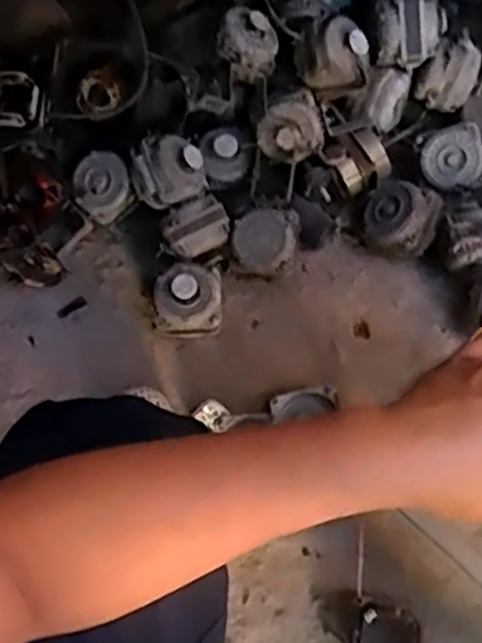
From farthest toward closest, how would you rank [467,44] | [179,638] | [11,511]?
[467,44] > [179,638] > [11,511]

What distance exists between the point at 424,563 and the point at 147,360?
1.324ft

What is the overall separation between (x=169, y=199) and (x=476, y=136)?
394 millimetres

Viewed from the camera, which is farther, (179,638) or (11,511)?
(179,638)

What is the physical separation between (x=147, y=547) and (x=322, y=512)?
0.286 feet

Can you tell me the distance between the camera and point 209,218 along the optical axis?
3.017 feet

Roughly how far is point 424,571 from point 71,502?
607 millimetres

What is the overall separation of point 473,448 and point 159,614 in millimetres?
221

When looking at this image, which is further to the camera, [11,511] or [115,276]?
[115,276]

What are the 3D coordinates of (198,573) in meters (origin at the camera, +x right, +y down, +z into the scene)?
(-0.022, 0.126, 0.377)

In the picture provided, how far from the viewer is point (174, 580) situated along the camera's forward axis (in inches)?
14.80

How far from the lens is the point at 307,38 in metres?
0.923

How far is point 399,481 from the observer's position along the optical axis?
1.221ft

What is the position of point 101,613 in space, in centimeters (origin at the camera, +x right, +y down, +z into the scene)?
(-6.9, 14.5, 37.2)

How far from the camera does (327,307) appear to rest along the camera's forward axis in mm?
958

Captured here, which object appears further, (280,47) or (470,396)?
(280,47)

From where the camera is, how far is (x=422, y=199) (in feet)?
3.001

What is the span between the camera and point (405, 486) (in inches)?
14.70

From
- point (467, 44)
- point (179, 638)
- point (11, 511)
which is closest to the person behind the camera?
point (11, 511)

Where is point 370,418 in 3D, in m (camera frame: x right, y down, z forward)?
(0.065, 0.049, 0.379)

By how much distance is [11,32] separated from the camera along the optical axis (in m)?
1.000

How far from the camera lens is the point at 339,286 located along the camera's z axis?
0.971 metres

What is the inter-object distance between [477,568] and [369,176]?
0.481 meters
